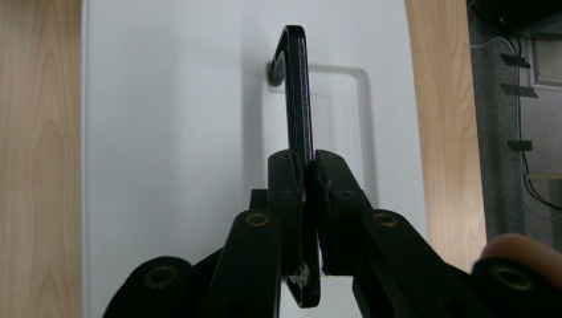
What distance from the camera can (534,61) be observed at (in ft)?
4.364

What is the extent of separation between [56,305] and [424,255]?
29.5 centimetres

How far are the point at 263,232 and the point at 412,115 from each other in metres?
0.153

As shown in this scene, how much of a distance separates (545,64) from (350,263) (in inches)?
72.15

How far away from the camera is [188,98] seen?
0.156 meters

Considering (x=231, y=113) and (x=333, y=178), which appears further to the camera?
(x=231, y=113)

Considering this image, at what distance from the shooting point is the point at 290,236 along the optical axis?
7.8cm

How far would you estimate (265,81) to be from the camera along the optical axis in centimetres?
16.8

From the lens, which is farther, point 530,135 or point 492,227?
point 530,135

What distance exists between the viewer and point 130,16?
148mm

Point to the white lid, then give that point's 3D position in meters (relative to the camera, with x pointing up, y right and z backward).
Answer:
(172, 133), at (0.013, -0.057, -0.152)

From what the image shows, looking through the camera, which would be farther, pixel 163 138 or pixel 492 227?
pixel 492 227

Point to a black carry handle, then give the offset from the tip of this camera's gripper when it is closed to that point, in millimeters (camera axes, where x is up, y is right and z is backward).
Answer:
[297,100], offset (28, -3, 7)

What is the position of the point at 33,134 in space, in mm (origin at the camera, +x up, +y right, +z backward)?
(20, -207, -239)

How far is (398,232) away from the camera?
6.6 cm

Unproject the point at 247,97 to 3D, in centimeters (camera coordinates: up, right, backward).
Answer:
(3.5, -1.9, -16.5)

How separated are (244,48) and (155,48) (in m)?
0.048

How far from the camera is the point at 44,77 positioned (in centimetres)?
24.5

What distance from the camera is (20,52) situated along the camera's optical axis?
0.241 m
